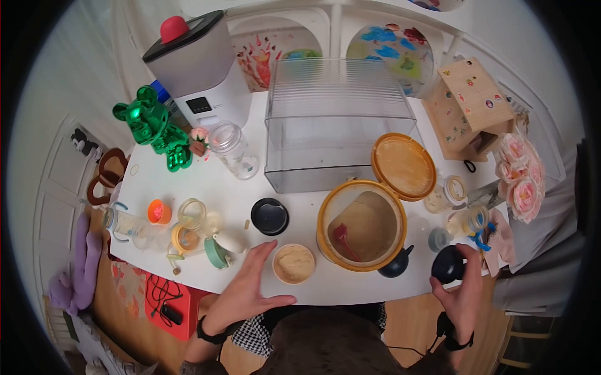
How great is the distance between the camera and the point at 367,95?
453 millimetres

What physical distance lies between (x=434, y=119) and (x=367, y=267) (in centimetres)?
52.1

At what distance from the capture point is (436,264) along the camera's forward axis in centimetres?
24.3

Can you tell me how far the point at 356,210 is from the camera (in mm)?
362

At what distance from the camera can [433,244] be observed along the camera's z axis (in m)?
0.349

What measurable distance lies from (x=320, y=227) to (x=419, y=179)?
193mm

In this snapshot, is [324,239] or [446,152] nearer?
[324,239]

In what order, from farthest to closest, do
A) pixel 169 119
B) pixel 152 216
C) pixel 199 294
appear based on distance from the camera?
pixel 199 294 > pixel 169 119 > pixel 152 216

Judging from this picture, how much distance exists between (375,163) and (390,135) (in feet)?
0.255

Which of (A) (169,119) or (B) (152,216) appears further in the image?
(A) (169,119)

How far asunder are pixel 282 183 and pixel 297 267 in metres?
0.198

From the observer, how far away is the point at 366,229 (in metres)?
0.341

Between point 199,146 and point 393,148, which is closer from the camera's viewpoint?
point 393,148

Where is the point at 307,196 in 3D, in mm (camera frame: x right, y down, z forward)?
(19, 21, 421)

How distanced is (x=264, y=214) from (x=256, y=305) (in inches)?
7.71

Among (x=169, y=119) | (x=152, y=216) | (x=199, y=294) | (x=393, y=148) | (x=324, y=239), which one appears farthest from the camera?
(x=199, y=294)

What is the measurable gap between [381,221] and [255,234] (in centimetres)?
26.4

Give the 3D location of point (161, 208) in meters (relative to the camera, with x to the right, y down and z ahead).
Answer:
(-0.360, 0.057, 0.409)

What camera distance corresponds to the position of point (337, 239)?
13.29 inches

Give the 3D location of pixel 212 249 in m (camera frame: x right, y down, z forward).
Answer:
(-0.165, 0.121, 0.328)

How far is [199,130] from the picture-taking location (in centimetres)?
46.0

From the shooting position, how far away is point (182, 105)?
0.387 meters

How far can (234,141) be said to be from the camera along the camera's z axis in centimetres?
32.8
